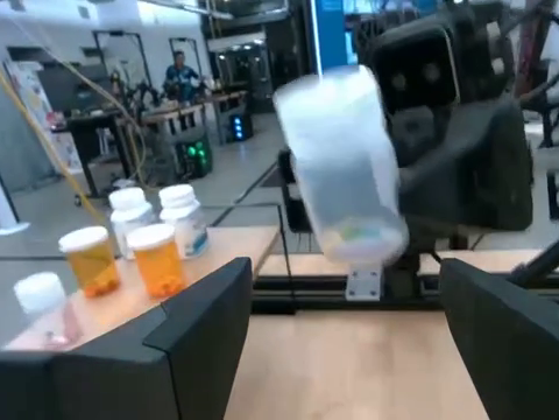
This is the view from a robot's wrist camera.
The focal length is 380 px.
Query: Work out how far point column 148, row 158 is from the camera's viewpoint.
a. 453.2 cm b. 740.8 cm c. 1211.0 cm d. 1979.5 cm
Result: a
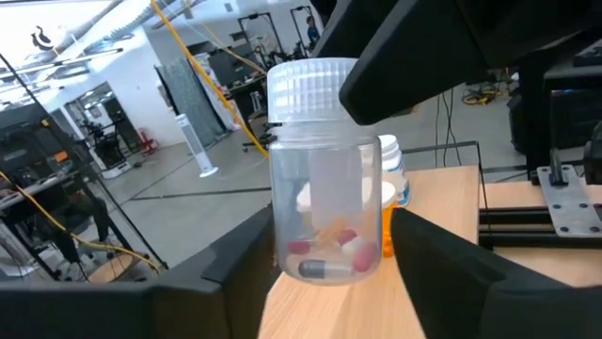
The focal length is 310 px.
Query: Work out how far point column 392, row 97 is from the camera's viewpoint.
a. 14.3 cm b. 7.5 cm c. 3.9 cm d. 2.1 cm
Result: b
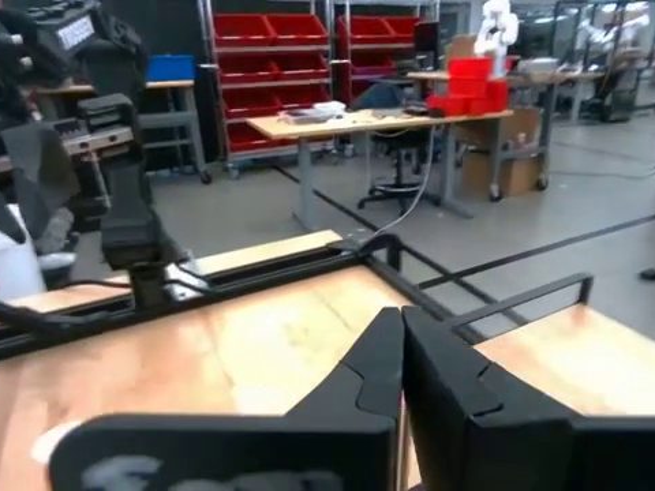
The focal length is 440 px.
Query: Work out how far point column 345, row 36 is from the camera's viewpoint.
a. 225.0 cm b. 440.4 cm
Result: b
